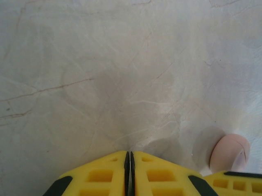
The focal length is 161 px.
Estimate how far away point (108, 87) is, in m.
0.076
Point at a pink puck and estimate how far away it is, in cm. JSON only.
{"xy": [229, 153], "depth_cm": 14.5}
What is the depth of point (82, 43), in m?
0.064
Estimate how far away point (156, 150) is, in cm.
10.8
